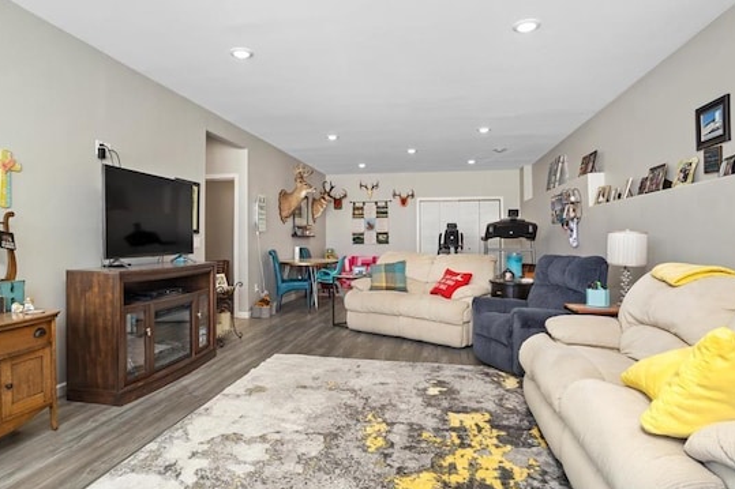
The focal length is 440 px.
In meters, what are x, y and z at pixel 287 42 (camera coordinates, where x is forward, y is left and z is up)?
(3.16, 0.58, 1.45)

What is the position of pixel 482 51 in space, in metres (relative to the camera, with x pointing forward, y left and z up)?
(3.39, -0.86, 1.46)

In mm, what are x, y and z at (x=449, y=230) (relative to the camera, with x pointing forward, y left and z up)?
(8331, -1536, 249)

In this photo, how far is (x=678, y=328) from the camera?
6.61ft

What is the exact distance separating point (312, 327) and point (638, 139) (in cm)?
388

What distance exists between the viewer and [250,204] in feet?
19.2

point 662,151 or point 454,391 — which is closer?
point 454,391

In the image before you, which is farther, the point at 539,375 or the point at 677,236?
the point at 677,236

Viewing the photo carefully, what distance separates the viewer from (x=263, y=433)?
2.29 meters

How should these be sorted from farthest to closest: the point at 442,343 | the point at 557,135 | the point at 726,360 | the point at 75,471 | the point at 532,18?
the point at 557,135
the point at 442,343
the point at 532,18
the point at 75,471
the point at 726,360

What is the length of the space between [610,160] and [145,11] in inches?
175

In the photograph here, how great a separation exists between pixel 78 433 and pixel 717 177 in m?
4.13

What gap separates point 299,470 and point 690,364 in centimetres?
155

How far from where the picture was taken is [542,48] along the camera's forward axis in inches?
132

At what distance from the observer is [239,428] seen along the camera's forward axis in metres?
2.35

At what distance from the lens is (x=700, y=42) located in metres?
3.18

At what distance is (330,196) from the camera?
30.1 feet

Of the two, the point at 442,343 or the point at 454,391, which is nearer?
the point at 454,391

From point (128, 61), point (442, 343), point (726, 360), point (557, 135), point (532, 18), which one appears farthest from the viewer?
point (557, 135)

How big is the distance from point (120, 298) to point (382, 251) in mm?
6784

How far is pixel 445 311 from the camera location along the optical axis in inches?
173

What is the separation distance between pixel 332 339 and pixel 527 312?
2.11 meters

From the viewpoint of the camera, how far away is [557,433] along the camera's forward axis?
1.93 meters
